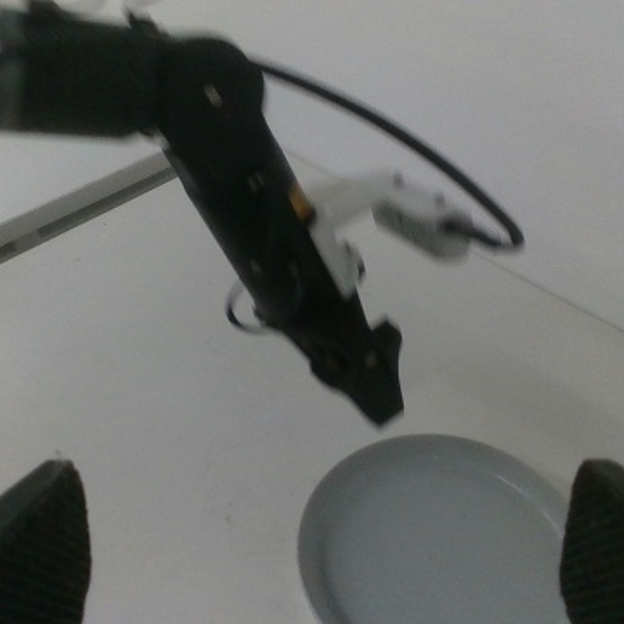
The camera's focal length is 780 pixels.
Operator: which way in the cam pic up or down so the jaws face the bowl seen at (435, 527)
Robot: down
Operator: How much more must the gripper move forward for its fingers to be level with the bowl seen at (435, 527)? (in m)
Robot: 0.35
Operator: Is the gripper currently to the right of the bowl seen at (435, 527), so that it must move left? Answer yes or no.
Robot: no
